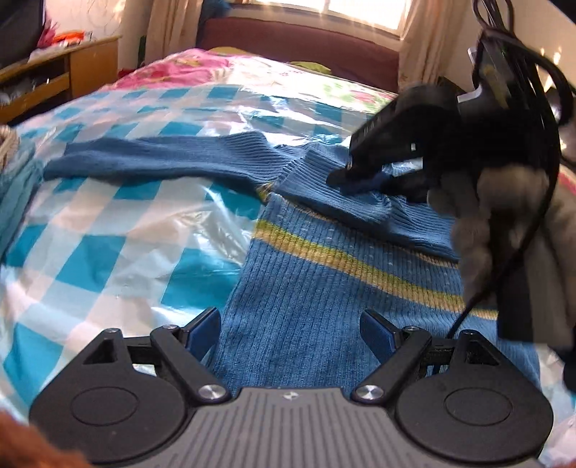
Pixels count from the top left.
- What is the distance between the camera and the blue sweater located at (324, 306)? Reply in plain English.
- Depth: 199 millimetres.
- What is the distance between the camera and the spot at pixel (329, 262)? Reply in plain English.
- Depth: 223 millimetres.
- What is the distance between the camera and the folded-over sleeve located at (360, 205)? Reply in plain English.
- Depth: 275 millimetres.
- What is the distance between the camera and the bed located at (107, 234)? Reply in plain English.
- Depth: 198 millimetres.
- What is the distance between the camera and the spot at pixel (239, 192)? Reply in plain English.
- Depth: 263 millimetres.
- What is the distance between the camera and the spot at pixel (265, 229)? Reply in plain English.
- Depth: 231 millimetres.
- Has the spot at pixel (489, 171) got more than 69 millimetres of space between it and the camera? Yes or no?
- yes
